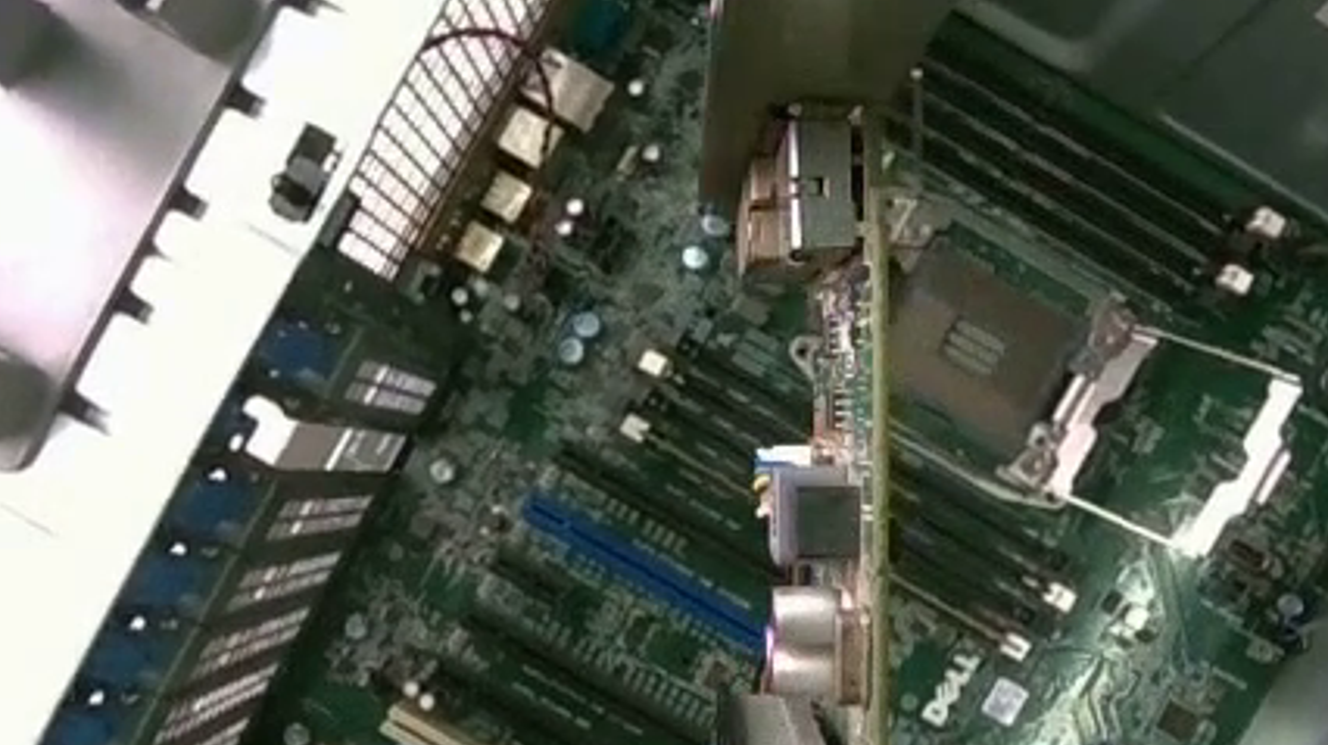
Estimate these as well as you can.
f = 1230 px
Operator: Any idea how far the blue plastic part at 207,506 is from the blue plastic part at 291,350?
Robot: The blue plastic part at 291,350 lies at a distance from the blue plastic part at 207,506 of about 4.2 cm.
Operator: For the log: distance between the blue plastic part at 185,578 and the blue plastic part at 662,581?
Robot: The vector from the blue plastic part at 185,578 to the blue plastic part at 662,581 has a length of 15.2 cm.
